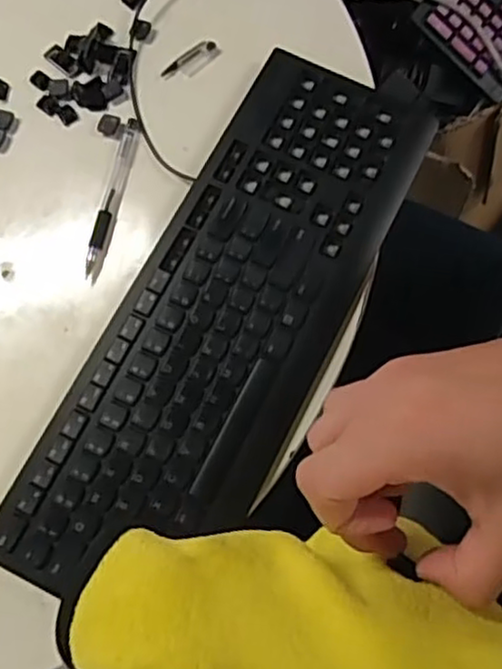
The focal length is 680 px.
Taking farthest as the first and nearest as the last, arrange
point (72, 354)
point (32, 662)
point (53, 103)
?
1. point (53, 103)
2. point (72, 354)
3. point (32, 662)

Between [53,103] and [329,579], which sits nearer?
[329,579]

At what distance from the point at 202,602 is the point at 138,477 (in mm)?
184

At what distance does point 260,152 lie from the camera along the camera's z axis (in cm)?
51.5

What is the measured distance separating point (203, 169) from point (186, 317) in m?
0.116

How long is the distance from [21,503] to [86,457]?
0.048m

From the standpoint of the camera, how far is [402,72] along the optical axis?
0.813 meters

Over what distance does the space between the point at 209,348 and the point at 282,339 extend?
0.051 m

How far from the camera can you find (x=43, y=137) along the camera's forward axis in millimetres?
557

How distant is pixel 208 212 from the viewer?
1.645 ft

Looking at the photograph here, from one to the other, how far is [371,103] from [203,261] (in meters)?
0.183

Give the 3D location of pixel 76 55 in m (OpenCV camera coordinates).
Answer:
(-0.142, -0.229, 0.567)

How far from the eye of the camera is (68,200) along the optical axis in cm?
54.3

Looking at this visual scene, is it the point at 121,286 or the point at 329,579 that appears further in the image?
the point at 121,286

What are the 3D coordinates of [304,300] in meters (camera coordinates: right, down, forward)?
(0.038, -0.024, 0.481)

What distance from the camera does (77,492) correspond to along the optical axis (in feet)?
1.509

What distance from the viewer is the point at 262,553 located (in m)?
0.325

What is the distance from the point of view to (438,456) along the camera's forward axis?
0.261m

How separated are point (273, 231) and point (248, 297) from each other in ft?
0.174

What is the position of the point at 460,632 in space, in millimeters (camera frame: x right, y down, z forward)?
(85, 120, 275)

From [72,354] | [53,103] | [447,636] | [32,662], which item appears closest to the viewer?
[447,636]

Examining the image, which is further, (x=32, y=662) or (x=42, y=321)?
(x=42, y=321)

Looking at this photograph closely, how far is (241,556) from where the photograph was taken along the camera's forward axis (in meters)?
0.316
